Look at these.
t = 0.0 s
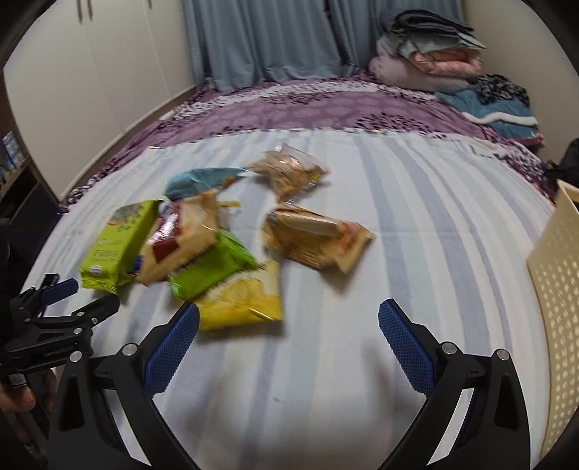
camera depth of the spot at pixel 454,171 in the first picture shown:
10.8 inches
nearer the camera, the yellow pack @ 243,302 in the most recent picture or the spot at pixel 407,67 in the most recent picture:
The yellow pack @ 243,302 in the most recent picture
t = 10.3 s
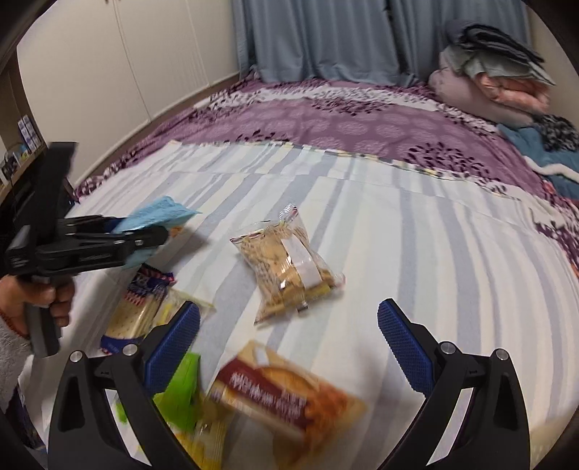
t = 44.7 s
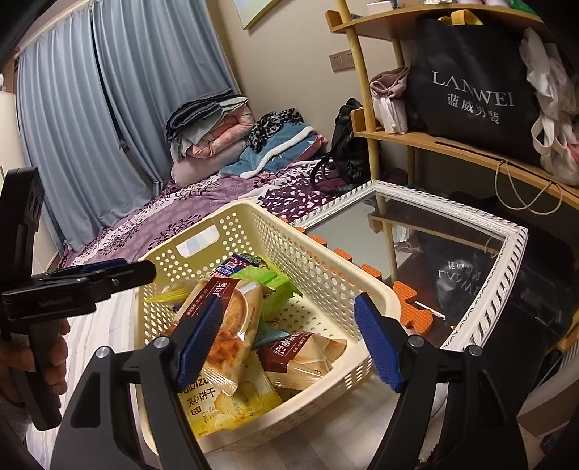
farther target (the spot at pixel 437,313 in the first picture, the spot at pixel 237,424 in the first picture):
The spot at pixel 437,313 in the first picture
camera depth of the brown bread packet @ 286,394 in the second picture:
4.4 inches
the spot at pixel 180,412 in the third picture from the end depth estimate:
4.5 inches
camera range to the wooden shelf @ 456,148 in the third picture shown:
13.0 inches
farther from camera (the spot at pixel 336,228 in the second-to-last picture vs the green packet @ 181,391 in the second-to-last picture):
The spot at pixel 336,228 in the second-to-last picture
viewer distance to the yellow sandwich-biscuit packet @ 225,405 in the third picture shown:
4.4 inches
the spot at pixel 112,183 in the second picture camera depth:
18.5 inches
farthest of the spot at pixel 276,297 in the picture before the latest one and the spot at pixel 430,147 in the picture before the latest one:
The spot at pixel 430,147 in the picture before the latest one
